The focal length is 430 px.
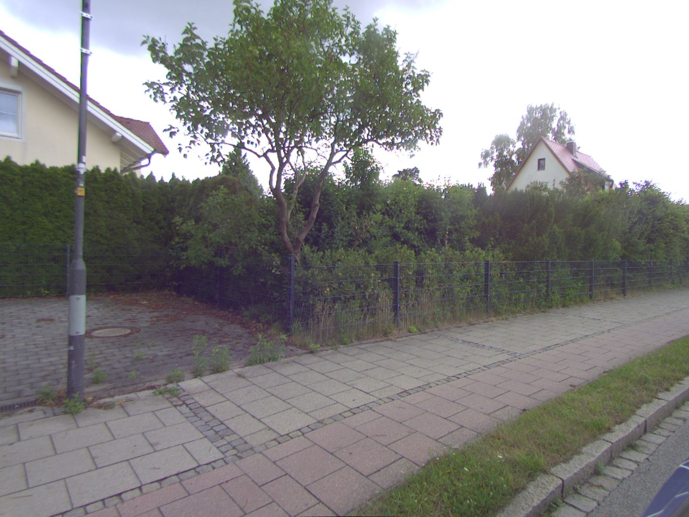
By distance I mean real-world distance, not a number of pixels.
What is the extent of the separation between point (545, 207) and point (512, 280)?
2792 mm

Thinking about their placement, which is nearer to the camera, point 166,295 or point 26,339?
point 26,339

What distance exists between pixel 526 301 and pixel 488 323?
2075mm

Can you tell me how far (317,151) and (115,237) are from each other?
266 inches

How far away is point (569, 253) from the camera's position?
11435 millimetres

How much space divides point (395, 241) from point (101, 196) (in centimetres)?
658

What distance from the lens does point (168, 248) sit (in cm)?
1069

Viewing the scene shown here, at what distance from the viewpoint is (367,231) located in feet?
26.8

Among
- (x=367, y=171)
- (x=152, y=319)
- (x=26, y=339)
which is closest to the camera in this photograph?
(x=26, y=339)

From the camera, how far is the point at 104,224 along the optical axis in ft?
31.5

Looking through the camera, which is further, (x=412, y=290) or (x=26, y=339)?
(x=412, y=290)

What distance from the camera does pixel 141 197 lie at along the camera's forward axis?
1019 centimetres

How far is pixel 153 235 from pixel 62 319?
12.6 feet

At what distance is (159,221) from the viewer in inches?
409

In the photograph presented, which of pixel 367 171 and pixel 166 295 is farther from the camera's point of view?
pixel 166 295

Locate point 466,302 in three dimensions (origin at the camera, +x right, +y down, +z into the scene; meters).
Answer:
(2.29, 0.80, 8.02)

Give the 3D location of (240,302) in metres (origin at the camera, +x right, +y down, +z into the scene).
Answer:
(-1.93, 0.79, 8.00)

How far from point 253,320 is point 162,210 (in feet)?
17.1

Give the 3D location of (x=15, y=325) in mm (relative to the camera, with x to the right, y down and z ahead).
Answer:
(-4696, 927, 6173)

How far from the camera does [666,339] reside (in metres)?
6.78

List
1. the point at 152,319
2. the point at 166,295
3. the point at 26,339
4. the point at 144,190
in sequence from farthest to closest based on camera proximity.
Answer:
the point at 144,190 → the point at 166,295 → the point at 152,319 → the point at 26,339

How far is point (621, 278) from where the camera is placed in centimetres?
1387

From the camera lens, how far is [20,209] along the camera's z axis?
28.7 ft
